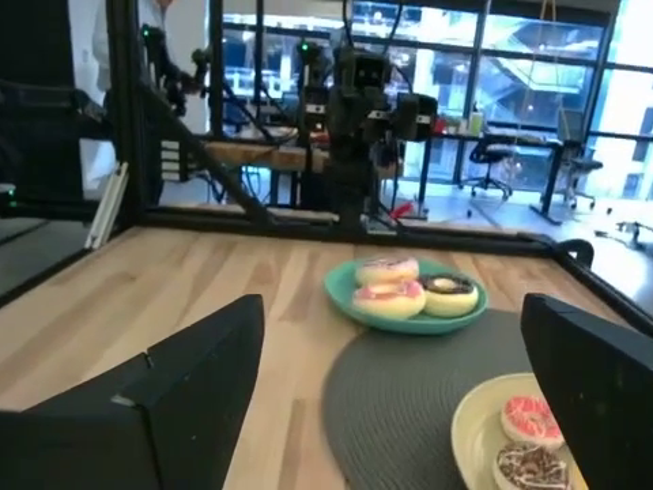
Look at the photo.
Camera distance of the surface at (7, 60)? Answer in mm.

2445 mm

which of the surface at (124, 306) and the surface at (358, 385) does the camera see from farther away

the surface at (124, 306)

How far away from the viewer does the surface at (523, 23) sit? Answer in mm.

3860 mm

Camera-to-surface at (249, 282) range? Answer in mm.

588 mm

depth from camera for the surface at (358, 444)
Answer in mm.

328 mm

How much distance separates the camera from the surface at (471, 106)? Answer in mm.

4100 mm

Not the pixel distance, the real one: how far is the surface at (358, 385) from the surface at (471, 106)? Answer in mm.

4196 mm

